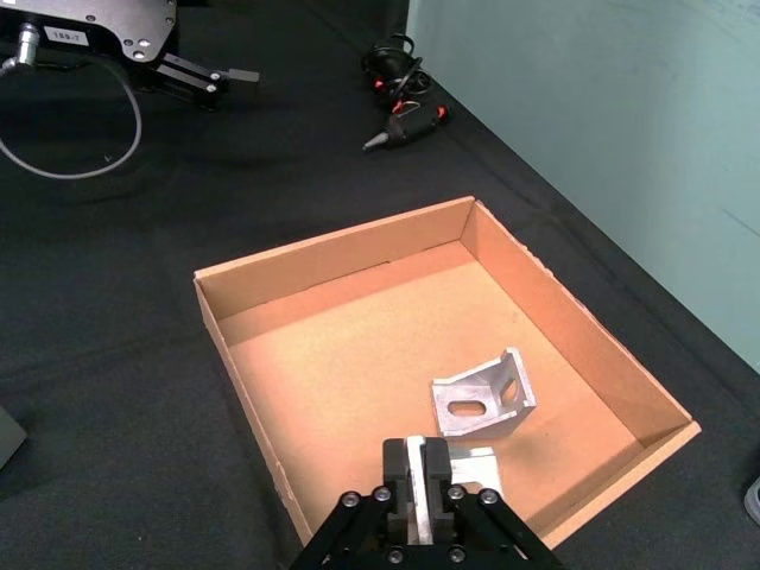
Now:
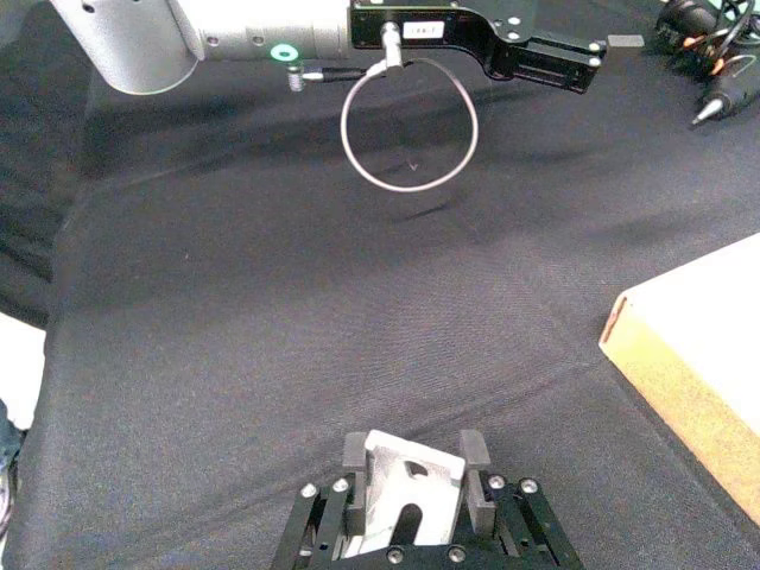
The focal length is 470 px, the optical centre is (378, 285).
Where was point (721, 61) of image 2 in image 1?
[399, 103]
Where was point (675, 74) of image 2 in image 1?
[376, 108]
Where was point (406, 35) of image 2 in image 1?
[51, 37]
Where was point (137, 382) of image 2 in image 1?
out of view
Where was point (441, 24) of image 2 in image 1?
[82, 34]
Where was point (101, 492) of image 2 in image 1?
out of view
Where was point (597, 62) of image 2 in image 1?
[214, 89]
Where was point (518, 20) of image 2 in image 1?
[147, 43]
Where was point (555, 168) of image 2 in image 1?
[239, 172]
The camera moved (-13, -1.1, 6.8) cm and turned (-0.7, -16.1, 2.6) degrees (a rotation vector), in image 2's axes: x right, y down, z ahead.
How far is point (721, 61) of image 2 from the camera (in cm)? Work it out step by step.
Match in image 1: (399, 103)
Lens distortion: small
With the camera's turn undone = (399, 103) rotated by (0.7, 16.1, -2.6) degrees = (528, 83)
Disparity in x = 528 - 721 = -193 px
Pixels from centre = 528 - 378 = 150 px
Depth = (focal length × move right - pixels from centre × move ahead) / disparity = (470 × (-13) - 150 × 6.8) / (-193) = (-6110 - 1020) / (-193) = -7130 / (-193) = 36.9 cm
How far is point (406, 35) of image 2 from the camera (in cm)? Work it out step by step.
Match in image 1: (51, 37)
Lens distortion: small
With the camera's turn undone = (51, 37) rotated by (0.7, 16.1, -2.6) degrees = (208, 74)
Disparity in x = 208 - 406 = -198 px
Pixels from centre = 208 - 378 = -170 px
Depth = (focal length × move right - pixels from centre × move ahead) / disparity = (470 × (-13) - (-170) × 6.8) / (-198) = (-6110 - (-1156)) / (-198) = -4954 / (-198) = 25.0 cm
